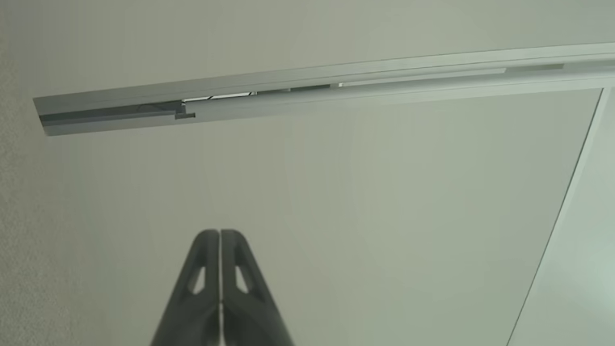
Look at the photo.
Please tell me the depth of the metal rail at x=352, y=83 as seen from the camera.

709 millimetres.

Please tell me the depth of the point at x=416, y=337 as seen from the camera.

1025 millimetres.

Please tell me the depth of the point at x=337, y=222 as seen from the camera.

822 millimetres.

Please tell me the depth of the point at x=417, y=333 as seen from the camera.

1020 millimetres.

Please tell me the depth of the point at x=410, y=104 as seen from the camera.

757 millimetres.

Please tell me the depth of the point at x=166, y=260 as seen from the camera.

763 millimetres.

